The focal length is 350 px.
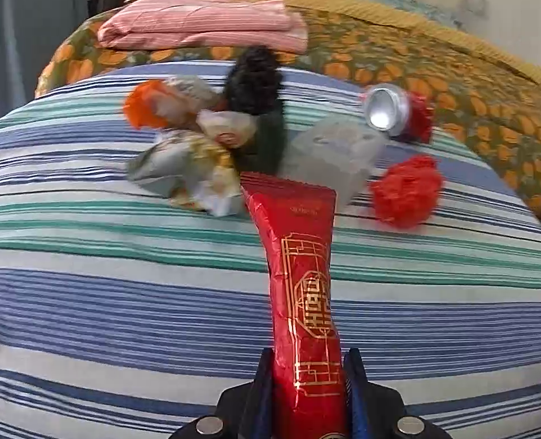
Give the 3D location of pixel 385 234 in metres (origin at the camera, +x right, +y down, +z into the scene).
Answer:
(0.084, 0.010, 0.244)

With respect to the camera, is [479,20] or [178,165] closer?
[178,165]

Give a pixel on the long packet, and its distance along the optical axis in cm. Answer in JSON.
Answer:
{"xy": [304, 296], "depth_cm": 10.5}

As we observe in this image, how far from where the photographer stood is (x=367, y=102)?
37.2 centimetres

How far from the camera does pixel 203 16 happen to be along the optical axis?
19.36 inches

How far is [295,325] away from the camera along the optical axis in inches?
3.90

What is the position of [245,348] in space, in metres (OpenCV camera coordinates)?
(-0.014, 0.064, 0.165)

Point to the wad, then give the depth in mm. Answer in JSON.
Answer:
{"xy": [406, 189], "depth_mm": 237}

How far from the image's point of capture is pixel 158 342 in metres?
0.16

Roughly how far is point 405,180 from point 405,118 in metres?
0.13

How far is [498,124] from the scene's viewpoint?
56.1 cm

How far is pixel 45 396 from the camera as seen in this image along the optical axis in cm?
12.8

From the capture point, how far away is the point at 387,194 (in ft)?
0.76

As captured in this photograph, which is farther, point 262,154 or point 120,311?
point 262,154

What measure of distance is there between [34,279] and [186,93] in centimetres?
16.2

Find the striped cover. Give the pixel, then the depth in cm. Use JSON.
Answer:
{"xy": [86, 307], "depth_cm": 17.0}

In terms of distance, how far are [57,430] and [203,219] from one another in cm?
15.7

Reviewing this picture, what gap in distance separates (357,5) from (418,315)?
122.8 cm

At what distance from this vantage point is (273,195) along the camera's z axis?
0.14 meters

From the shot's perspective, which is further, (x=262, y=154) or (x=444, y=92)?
(x=444, y=92)
